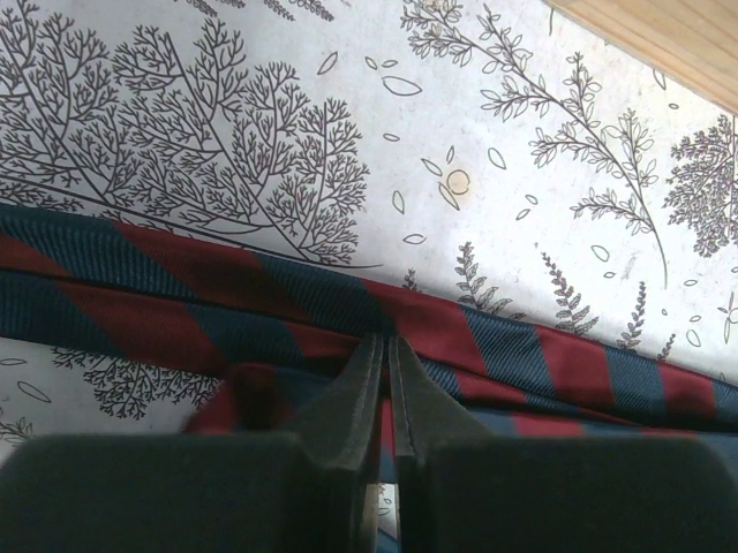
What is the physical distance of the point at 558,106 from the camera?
0.489 feet

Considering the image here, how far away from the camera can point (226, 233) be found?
5.38 inches

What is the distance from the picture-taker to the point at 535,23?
0.142 m

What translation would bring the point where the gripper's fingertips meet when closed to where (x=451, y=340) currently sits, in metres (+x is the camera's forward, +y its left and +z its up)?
(0.004, -0.020, 0.000)

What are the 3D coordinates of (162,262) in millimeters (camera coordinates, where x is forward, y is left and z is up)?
(130, 53, 4)

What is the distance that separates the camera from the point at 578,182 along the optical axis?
0.157 meters

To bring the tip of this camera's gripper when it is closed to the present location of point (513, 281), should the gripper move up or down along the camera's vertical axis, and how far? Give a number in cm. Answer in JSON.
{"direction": "up", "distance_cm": 1.9}

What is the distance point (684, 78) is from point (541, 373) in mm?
106

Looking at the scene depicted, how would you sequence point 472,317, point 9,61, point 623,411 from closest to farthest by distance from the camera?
1. point 9,61
2. point 472,317
3. point 623,411

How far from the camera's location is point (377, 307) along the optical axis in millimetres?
145

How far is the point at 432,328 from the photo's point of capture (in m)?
0.151

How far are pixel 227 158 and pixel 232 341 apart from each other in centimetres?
5.0

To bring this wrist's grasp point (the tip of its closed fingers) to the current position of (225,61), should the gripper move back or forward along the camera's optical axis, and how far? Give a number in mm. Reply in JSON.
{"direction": "back", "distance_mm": 22}

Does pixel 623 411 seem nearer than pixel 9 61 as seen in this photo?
No

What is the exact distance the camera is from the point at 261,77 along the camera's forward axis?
0.129m

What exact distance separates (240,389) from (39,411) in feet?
0.171

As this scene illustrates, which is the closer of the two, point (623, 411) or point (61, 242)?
point (61, 242)

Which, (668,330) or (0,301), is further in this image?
(668,330)

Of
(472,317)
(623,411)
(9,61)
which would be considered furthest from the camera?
(623,411)

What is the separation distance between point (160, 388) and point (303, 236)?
0.193 ft

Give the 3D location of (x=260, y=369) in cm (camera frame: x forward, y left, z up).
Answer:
(14.3, 3.1, -2.6)

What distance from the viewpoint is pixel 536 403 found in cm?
16.6

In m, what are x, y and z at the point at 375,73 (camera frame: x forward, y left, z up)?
(0.135, -0.002, 0.055)

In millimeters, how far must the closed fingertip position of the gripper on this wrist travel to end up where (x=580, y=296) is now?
71

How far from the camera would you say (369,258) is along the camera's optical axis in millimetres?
147

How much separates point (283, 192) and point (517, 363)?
3.61 inches
